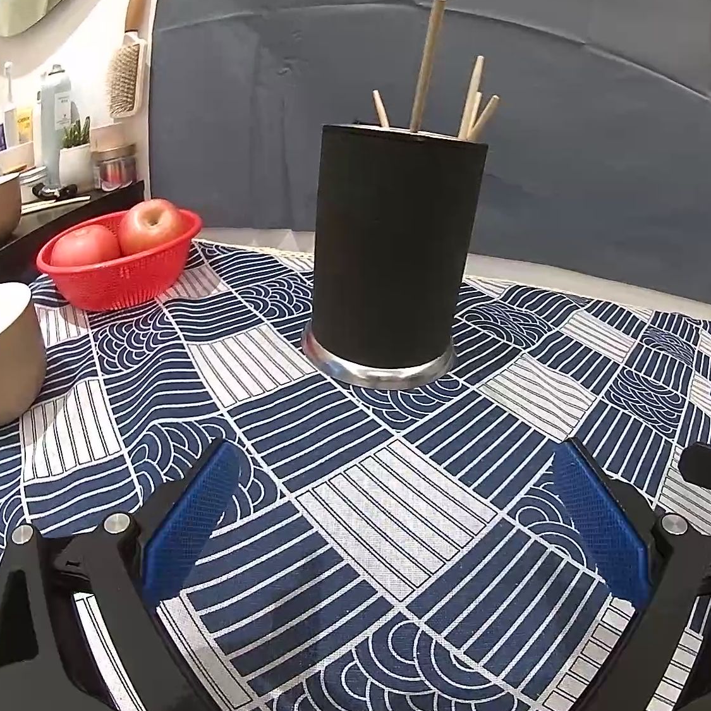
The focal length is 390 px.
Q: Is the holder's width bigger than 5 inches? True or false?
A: False
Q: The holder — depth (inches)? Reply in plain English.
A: The depth of the holder is 8.5 inches.
